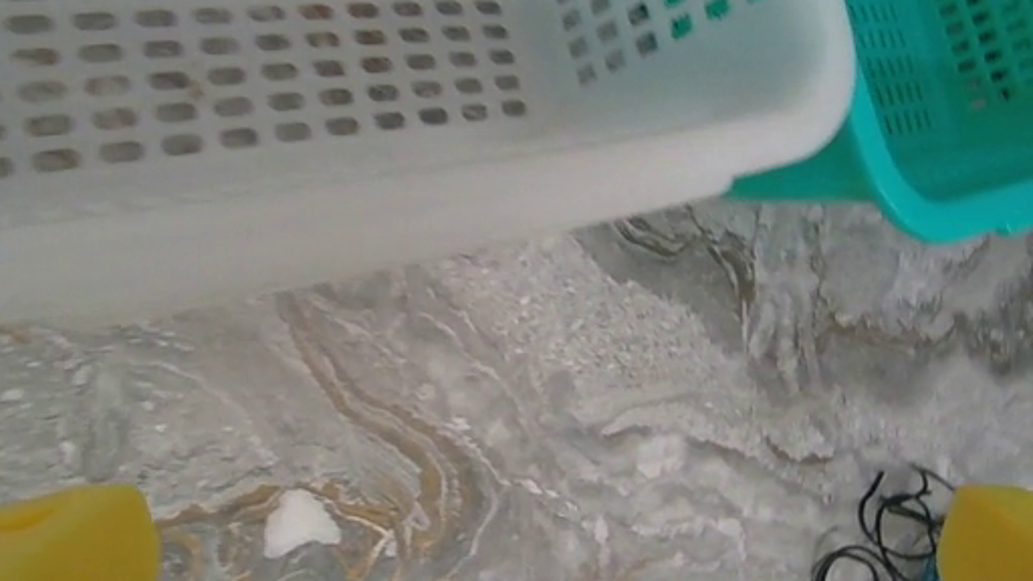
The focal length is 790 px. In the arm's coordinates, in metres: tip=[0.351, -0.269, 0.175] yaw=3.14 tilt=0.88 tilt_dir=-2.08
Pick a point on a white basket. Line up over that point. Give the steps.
White basket: pixel (245, 21)
Where the gripper would land: (261, 496)
Offset right in the image: about -0.021 m
Offset up in the image: about 0.138 m
Image right, in the arm's axes = (cos(yaw), sin(yaw)) = (cos(3.14), sin(3.14)) = (-1.000, 0.002)
Image up, in the arm's axes = (-sin(yaw), cos(yaw)) = (-0.002, -1.000)
Move = offset right * image right + offset up * image up = -0.021 * (-1.000, 0.002) + 0.138 * (-0.002, -1.000) = (0.021, -0.138) m
New position = tip + move = (0.351, -0.269) + (0.021, -0.138) = (0.372, -0.407) m
Distance to move = sqrt(0.021^2 + (-0.138)^2) = 0.140 m
Already lined up (within 0.02 m)? 0.140 >= 0.02, so no
